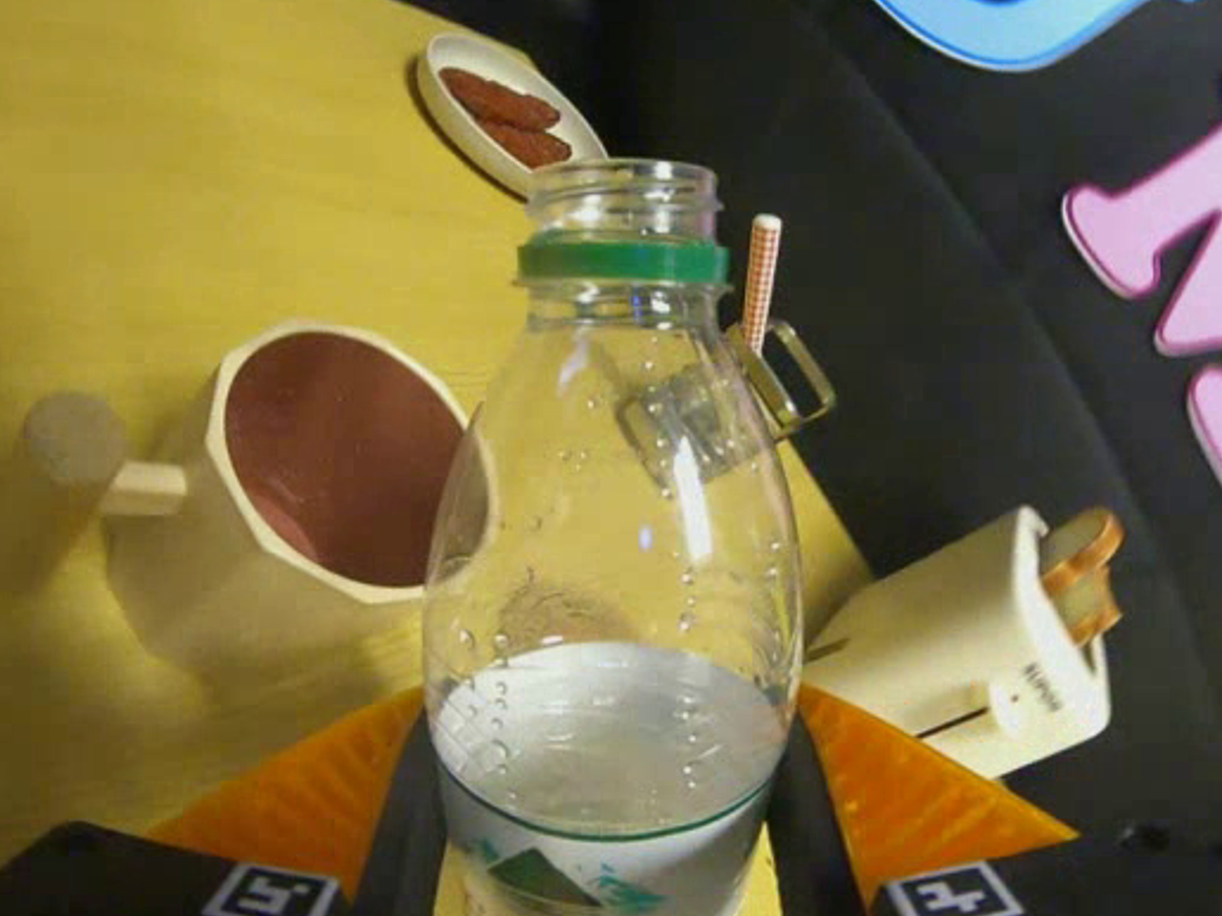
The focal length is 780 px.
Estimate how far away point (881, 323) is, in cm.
66.6
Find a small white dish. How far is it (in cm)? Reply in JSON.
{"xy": [459, 51], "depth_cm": 65.0}
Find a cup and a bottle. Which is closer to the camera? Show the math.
Cup: at (257, 577), depth ≈ 14.5 cm
Bottle: at (615, 542), depth ≈ 9.9 cm
Depths: 9.9 < 14.5
Closer to the camera: bottle
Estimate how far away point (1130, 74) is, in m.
0.52
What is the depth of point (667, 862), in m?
0.10
